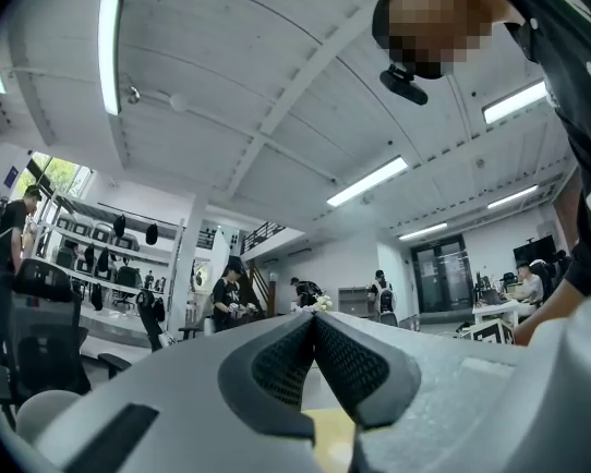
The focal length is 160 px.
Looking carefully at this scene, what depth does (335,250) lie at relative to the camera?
15.638 feet

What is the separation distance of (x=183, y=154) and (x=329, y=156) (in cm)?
216.0

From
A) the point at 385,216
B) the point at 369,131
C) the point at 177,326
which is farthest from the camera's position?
the point at 385,216

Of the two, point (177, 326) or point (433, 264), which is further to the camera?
point (433, 264)

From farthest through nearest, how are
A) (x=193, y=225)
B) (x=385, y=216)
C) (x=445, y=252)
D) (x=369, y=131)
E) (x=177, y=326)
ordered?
(x=445, y=252) → (x=385, y=216) → (x=193, y=225) → (x=177, y=326) → (x=369, y=131)

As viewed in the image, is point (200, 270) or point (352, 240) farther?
point (200, 270)

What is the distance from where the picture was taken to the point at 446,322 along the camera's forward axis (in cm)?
350.0

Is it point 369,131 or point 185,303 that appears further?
point 185,303

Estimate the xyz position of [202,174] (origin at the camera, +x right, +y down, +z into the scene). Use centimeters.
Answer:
(-160.8, -102.7, 256.5)

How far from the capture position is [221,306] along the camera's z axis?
1.914 metres

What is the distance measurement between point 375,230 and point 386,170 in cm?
255.0

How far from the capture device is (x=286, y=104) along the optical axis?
130.8cm

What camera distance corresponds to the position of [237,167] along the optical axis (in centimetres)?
237.4

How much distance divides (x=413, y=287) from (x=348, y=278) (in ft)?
8.875

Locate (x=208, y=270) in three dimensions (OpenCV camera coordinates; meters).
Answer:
(-3.078, 1.223, 5.577)

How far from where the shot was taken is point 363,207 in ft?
10.772

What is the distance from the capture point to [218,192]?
292.3 centimetres

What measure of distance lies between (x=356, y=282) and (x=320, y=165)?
3.130 meters

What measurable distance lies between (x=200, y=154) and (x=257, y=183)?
3.380 feet

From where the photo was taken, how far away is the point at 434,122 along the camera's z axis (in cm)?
129.5

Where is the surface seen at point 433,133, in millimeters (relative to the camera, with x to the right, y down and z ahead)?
(1710, -1306, 1435)

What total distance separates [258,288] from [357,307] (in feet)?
13.894

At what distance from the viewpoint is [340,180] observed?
7.756 ft
